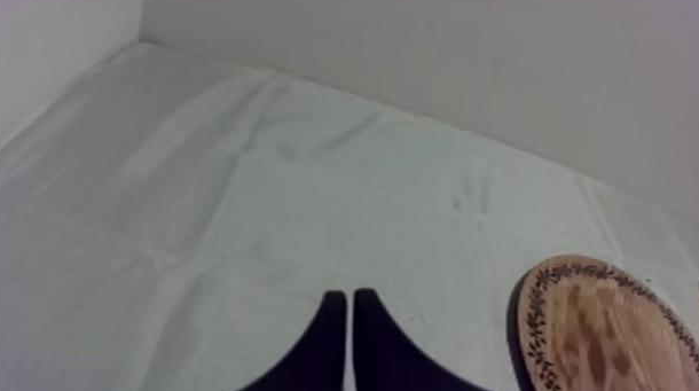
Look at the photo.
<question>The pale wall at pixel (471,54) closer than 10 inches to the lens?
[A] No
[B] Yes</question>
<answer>[A] No</answer>
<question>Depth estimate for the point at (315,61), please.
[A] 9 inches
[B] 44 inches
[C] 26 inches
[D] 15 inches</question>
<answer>[C] 26 inches</answer>
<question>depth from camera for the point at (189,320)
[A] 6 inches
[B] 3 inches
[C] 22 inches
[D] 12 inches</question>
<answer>[D] 12 inches</answer>
